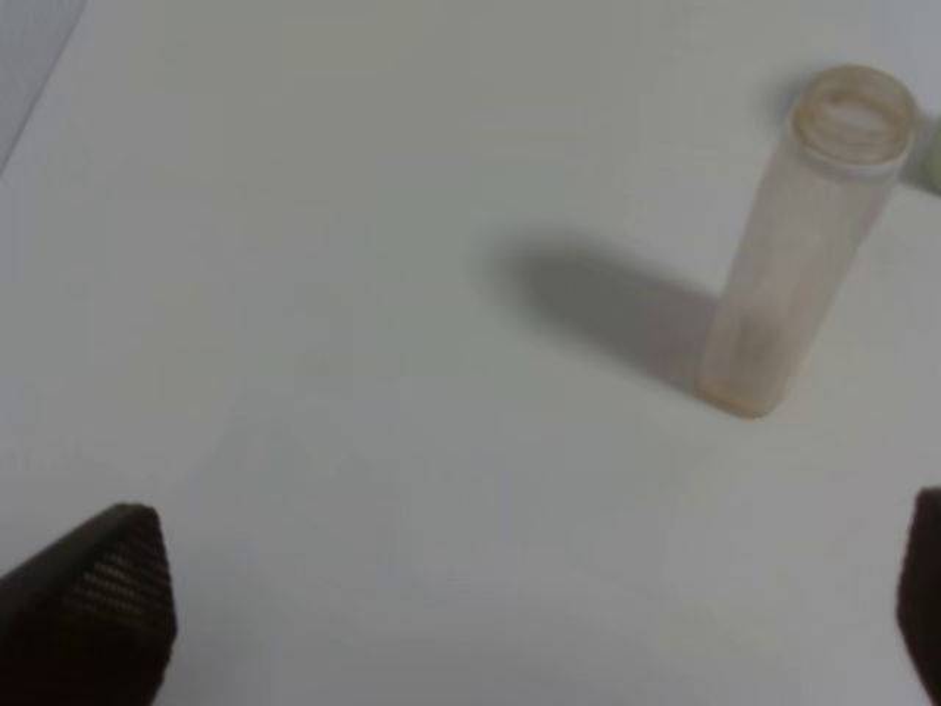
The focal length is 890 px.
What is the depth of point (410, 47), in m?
0.54
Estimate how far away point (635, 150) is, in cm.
48.0
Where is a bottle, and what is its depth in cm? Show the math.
Position in the image: (787, 265)
Edge pixels: (748, 215), (851, 262)
Span in the image = √((851 - 748)² + (262 - 215)²) = 113 px
True span ≈ 3.8 cm
Distance from the camera = focal length × true span / span in the image = 890 × 3.8 / 113 = 29.9 cm
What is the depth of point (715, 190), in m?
0.46
